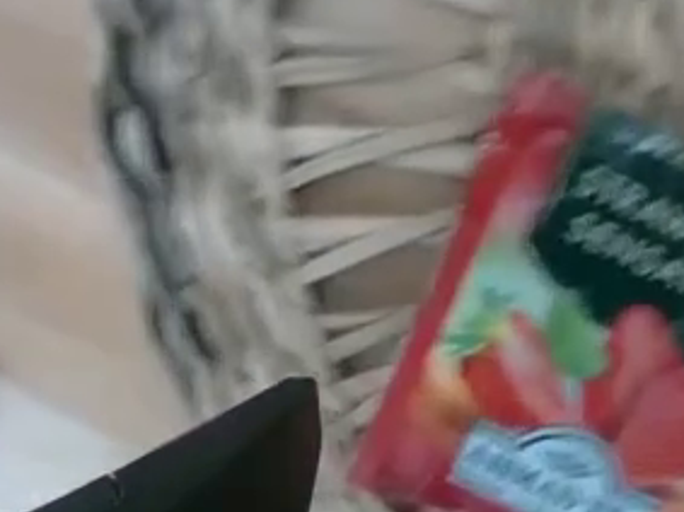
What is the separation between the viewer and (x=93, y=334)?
0.156m

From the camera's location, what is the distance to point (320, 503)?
14.5 centimetres

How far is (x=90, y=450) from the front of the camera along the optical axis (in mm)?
164

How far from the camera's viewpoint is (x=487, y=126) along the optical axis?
11.8cm

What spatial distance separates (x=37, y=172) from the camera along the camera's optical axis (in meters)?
0.150

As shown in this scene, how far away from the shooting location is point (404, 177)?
0.408 ft

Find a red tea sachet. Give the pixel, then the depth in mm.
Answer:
(639, 353), 115 mm

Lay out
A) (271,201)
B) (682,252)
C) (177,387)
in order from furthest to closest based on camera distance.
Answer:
1. (177,387)
2. (271,201)
3. (682,252)

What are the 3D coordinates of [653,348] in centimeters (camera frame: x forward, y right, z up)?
(11.5, 4.8, -1.4)

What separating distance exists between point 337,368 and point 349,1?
60 millimetres

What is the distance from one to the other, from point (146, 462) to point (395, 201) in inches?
2.32

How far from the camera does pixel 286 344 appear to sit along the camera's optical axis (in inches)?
5.43

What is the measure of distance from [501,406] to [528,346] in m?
0.011

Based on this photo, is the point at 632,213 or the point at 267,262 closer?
the point at 632,213

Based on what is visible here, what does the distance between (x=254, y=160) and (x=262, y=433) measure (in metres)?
0.054

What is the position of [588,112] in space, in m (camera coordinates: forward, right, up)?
(0.111, 0.036, 0.021)

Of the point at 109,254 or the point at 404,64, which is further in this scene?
the point at 109,254

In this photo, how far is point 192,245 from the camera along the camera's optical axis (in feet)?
0.457
